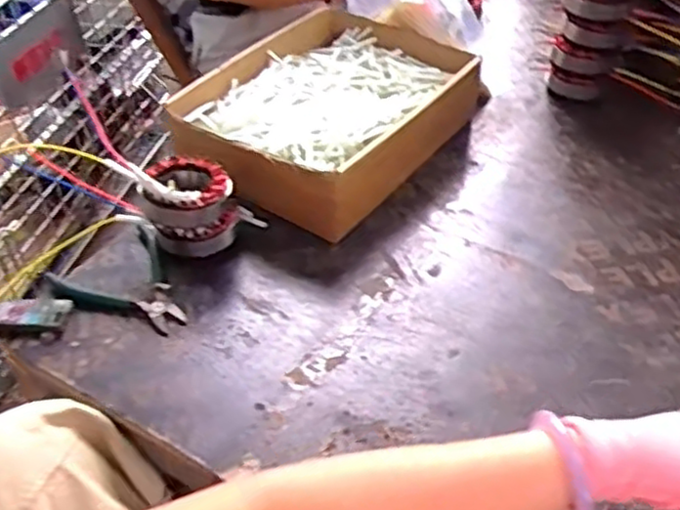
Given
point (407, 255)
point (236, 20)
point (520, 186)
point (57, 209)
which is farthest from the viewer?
point (57, 209)

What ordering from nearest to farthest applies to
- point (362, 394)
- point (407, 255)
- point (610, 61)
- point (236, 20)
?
point (362, 394)
point (407, 255)
point (610, 61)
point (236, 20)

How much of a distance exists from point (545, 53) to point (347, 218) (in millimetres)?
399

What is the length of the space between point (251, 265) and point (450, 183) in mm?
262

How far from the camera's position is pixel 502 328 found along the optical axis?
661 mm

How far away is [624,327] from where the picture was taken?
66.1 cm

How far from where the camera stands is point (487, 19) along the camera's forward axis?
42.83 inches

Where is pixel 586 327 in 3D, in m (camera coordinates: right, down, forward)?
(0.229, 0.068, 0.661)

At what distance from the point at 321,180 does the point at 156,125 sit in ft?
3.739

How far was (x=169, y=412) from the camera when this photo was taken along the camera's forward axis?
0.593 meters

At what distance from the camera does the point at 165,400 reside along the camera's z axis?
23.82 inches

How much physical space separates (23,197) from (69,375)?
31.20 inches

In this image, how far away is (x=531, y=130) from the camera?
0.901 m

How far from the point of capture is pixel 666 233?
2.476 ft

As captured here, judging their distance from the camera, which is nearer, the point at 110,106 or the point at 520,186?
the point at 520,186

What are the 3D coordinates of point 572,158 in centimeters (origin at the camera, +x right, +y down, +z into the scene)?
(27.9, -11.6, 85.4)

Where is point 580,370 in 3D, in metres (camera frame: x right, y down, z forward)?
(0.209, 0.100, 0.617)

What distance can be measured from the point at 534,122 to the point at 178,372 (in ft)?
1.828

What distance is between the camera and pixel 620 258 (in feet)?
2.385

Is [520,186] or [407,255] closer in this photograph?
[407,255]

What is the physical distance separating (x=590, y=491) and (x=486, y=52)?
2.659 ft

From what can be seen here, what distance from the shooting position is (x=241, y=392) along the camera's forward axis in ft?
2.000

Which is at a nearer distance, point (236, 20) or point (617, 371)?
point (617, 371)
